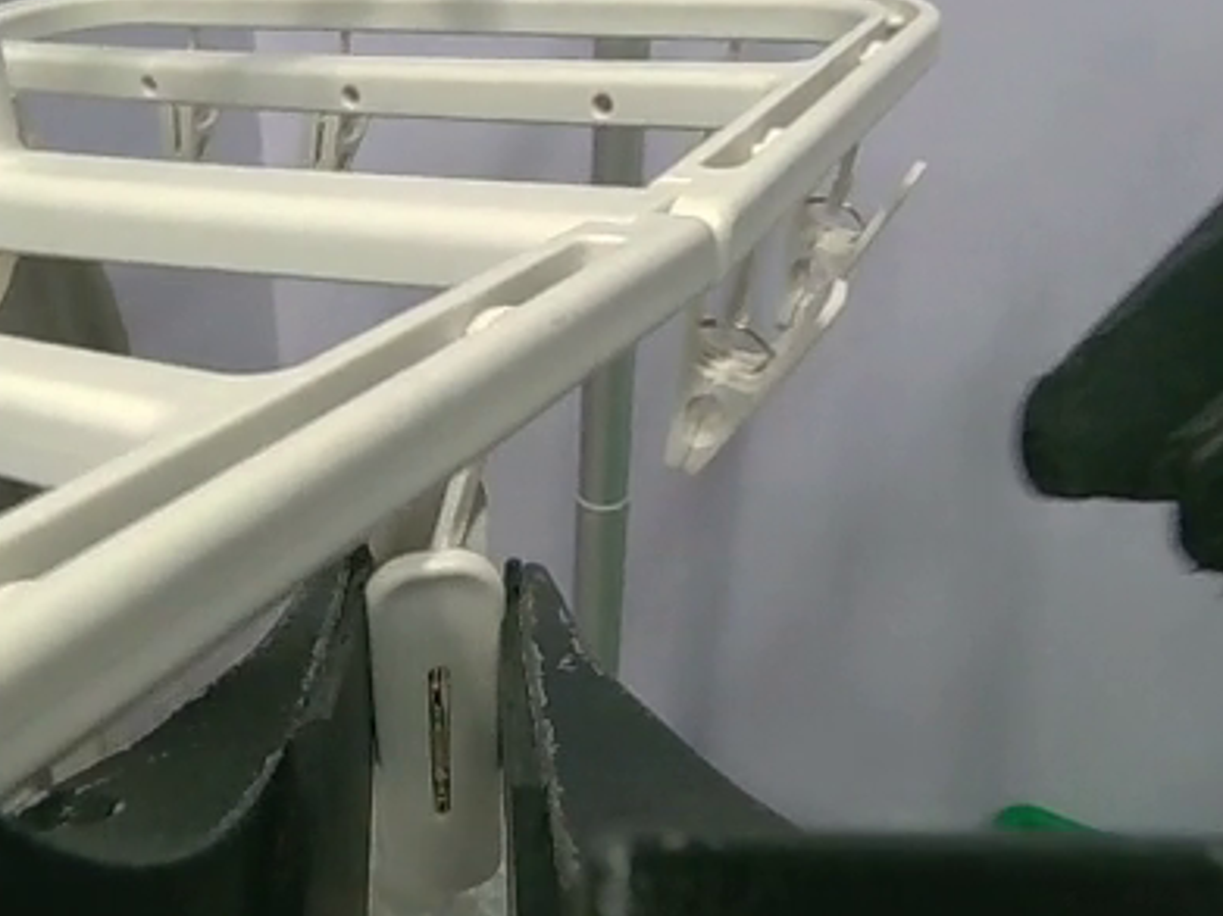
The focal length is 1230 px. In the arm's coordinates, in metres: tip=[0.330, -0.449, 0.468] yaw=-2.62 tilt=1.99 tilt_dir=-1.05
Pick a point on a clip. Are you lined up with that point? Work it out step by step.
Clip: pixel (433, 729)
Going straight down, the gripper lands at: (450, 584)
Error right in the picture: about 0.000 m
Error up in the picture: about -0.023 m
Picture right, in the arm's axes = (cos(yaw), sin(yaw)) = (cos(-2.62), sin(-2.62)) = (-0.867, -0.498)
Picture up, in the arm's axes = (-sin(yaw), cos(yaw)) = (0.498, -0.867)
Move = error right * picture right + error up * picture up = 0.000 * (-0.867, -0.498) + (-0.023) * (0.498, -0.867) = (-0.011, 0.020) m
New position = tip + move = (0.330, -0.449) + (-0.011, 0.020) = (0.319, -0.429) m
Length of the move = sqrt((-0.011)^2 + 0.020^2) = 0.023 m
Lined up (within 0.02 m)? 0.023 >= 0.02, so no
